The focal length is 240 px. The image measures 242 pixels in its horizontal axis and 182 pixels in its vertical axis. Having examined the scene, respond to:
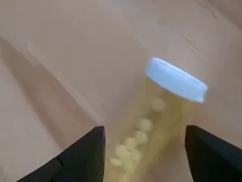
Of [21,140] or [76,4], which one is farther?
[21,140]

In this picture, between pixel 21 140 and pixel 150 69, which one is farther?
pixel 21 140

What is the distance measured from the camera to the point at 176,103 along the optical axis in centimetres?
11.3

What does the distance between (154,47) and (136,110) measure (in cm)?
3.3

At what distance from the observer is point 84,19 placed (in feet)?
0.445

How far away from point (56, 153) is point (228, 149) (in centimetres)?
10.6

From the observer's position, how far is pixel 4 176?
0.171 meters

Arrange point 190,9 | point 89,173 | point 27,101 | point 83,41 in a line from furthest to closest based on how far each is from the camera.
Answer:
point 27,101, point 83,41, point 190,9, point 89,173

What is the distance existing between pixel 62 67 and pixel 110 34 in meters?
0.037

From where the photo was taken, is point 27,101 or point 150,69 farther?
point 27,101

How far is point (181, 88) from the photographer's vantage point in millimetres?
108

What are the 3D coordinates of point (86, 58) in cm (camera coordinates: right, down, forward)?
(-1.9, -1.9, 13.7)

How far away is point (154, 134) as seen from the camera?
118mm

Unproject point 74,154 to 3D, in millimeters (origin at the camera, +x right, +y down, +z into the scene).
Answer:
(-15, 20, 77)

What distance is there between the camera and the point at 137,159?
0.123m

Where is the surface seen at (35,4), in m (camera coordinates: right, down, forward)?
(-0.053, -0.053, 0.149)

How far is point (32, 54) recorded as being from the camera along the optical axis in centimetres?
15.3

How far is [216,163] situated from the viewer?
76 millimetres

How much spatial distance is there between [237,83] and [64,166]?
0.082 m

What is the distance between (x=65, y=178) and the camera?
6.2cm

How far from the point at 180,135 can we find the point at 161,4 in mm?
65

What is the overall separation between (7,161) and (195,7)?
0.157 metres

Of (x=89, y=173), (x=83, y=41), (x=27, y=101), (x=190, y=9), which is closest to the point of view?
(x=89, y=173)
